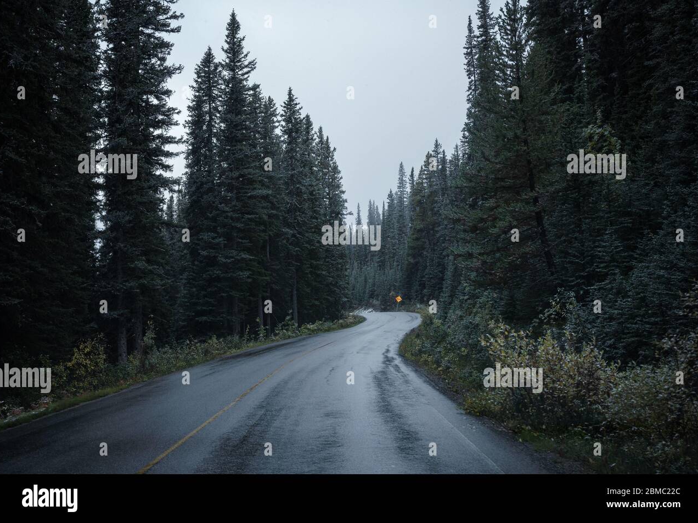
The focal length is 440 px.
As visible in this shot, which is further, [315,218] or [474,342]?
[315,218]

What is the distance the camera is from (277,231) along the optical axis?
39.4m

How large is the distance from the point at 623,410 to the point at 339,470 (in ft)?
16.1

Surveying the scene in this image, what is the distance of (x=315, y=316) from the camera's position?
165ft

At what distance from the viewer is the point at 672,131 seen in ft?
54.8

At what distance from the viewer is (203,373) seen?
17106 millimetres

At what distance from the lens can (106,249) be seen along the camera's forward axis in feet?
65.7

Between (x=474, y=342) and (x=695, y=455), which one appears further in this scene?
(x=474, y=342)

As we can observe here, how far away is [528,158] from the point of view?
1863cm

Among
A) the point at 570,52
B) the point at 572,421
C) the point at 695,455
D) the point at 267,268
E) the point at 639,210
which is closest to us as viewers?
the point at 695,455

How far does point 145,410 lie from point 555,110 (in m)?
18.6

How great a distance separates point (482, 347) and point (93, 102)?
19684 millimetres

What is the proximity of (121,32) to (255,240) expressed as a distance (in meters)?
17.6

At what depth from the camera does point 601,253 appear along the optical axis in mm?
15822

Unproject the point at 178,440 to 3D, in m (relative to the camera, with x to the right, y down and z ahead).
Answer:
(-2.97, 3.12, 7.70)

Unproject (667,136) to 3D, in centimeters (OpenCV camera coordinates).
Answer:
(1142, -447, 1578)

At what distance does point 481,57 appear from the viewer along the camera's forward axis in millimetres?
20891

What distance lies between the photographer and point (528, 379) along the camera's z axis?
29.0 ft

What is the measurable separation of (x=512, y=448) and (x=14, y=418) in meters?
10.7

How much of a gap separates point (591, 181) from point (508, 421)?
1353 centimetres

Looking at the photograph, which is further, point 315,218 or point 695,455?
point 315,218

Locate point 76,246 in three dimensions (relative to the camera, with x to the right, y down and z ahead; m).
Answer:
(-11.46, -0.63, 18.64)

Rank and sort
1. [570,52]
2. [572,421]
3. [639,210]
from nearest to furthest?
[572,421]
[639,210]
[570,52]
